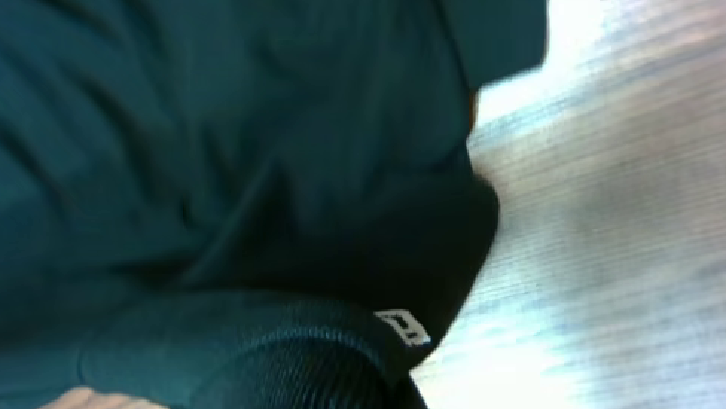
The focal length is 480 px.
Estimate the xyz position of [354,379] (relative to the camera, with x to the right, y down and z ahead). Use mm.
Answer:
(-1, 30, 81)

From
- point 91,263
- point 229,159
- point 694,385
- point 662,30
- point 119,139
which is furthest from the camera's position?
point 91,263

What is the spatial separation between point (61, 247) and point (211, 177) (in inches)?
6.11

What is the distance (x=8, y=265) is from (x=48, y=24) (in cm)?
20.2

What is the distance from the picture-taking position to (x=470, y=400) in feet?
0.899

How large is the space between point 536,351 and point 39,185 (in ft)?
1.149

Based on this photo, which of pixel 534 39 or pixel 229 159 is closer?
pixel 534 39

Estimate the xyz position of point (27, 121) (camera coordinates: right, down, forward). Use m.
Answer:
(-0.232, -0.058, 0.334)

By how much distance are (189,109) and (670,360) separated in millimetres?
287

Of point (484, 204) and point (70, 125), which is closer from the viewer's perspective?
point (484, 204)

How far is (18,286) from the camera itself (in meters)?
0.380

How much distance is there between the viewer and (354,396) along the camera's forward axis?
7.6 cm

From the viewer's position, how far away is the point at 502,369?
0.859 ft

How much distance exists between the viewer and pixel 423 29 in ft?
0.733

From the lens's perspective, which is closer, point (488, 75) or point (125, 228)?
point (488, 75)

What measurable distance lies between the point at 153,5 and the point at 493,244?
0.761ft

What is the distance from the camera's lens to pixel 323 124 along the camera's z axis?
10.12 inches

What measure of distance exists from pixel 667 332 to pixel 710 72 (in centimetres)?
11.9

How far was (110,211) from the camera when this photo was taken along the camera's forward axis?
329mm

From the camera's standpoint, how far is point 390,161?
0.249m

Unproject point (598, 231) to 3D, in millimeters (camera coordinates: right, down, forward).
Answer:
(111, 13, 225)

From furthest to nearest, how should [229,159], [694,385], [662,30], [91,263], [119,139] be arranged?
[91,263] > [119,139] > [229,159] > [694,385] > [662,30]

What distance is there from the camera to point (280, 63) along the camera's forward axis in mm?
255
